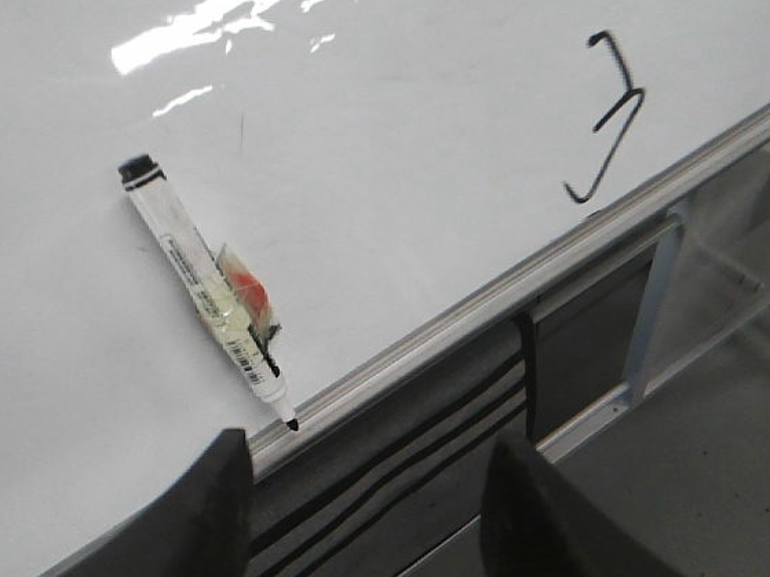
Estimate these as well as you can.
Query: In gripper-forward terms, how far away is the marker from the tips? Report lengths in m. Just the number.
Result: 0.159
